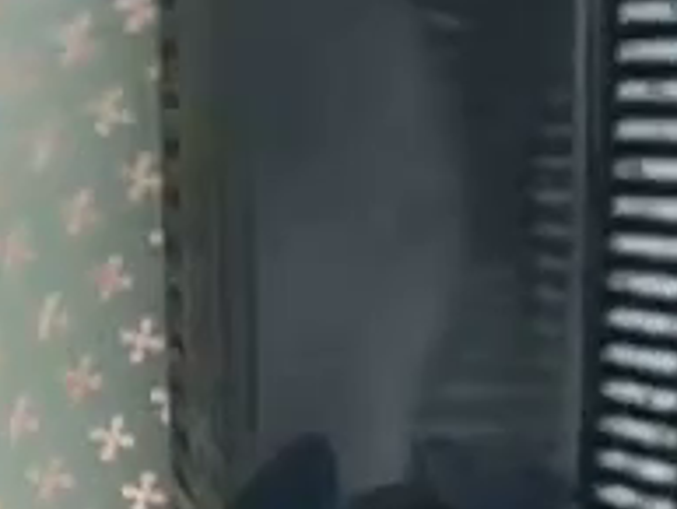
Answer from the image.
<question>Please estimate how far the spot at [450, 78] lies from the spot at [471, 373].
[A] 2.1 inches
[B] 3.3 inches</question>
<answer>[B]</answer>
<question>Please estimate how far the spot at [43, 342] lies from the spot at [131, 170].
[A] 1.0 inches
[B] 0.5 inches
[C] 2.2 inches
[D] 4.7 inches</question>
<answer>[C]</answer>
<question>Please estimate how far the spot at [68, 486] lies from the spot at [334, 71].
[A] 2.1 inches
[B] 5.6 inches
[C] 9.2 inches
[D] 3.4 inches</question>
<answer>[B]</answer>
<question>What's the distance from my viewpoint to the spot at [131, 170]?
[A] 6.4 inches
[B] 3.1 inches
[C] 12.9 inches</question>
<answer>[C]</answer>
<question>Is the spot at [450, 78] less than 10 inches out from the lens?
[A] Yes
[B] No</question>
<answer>[B]</answer>
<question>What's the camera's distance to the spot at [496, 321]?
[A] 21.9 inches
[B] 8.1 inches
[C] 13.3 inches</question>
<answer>[C]</answer>
